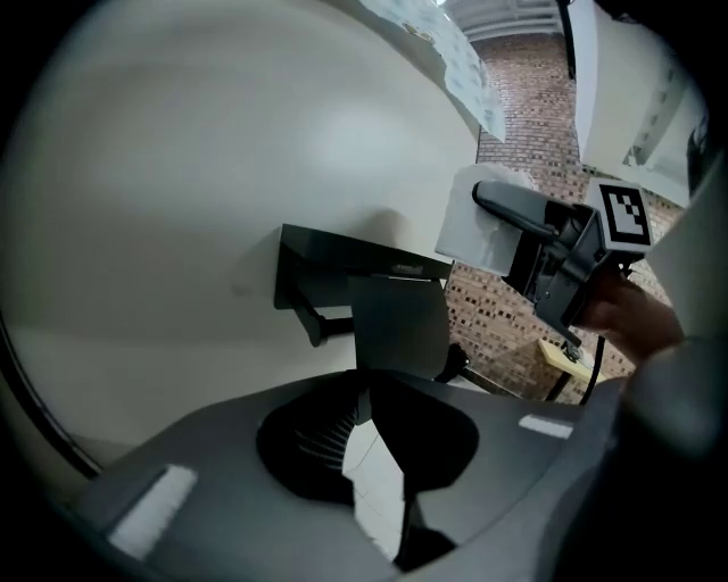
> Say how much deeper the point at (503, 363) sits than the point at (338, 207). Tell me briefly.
52.0 inches.
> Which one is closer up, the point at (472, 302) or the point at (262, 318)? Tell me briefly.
The point at (262, 318) is closer to the camera.
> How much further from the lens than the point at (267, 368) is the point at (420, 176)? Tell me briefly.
Around 1.5 inches deeper.
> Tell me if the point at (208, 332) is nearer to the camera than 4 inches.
No
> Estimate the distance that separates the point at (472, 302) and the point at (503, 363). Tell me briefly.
About 30.9 inches.
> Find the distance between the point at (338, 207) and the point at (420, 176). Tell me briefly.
I'd say 6.5 inches.
